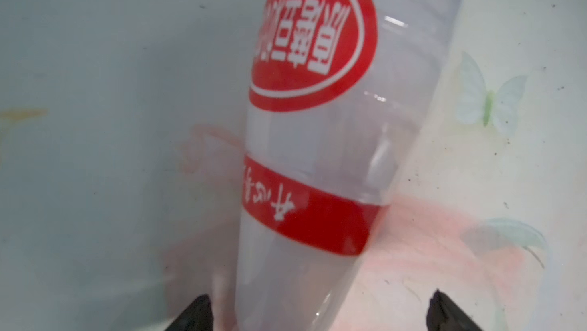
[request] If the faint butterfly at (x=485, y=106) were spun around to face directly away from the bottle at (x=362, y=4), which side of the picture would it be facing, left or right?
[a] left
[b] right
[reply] b
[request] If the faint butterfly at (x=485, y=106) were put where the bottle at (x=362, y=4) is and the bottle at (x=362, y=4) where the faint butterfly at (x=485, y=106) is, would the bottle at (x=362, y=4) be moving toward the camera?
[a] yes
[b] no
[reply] b
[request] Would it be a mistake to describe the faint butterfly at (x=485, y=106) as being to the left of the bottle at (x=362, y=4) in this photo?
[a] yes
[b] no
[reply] a
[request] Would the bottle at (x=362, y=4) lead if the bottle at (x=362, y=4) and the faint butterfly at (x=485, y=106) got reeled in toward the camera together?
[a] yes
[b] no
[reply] a
